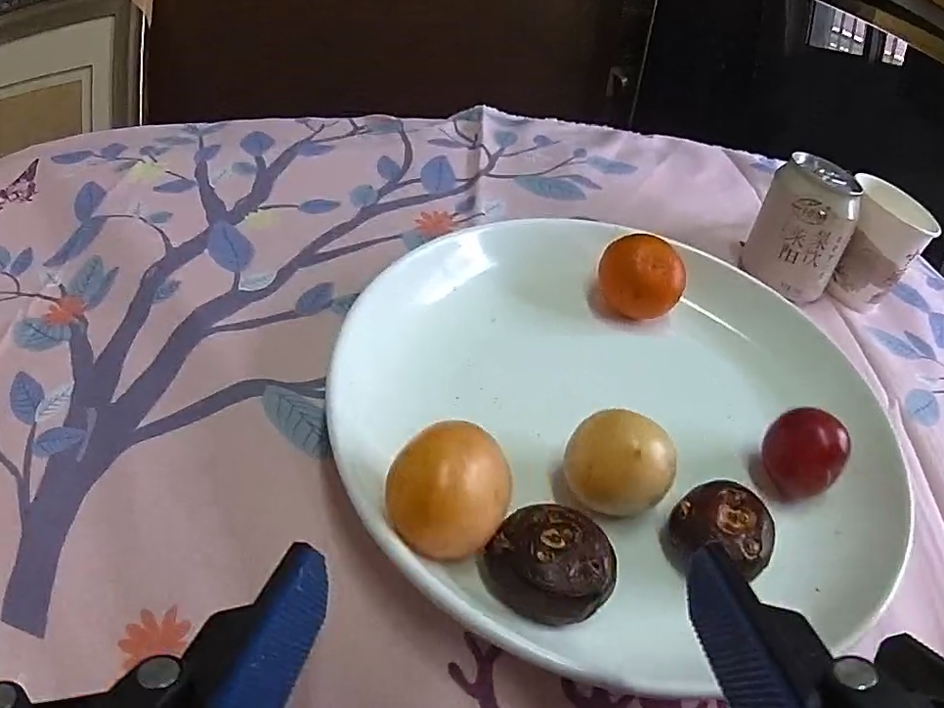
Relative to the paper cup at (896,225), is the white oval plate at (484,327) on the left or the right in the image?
left
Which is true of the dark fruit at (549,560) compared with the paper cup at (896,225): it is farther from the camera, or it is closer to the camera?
closer
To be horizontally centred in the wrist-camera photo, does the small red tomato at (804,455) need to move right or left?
left
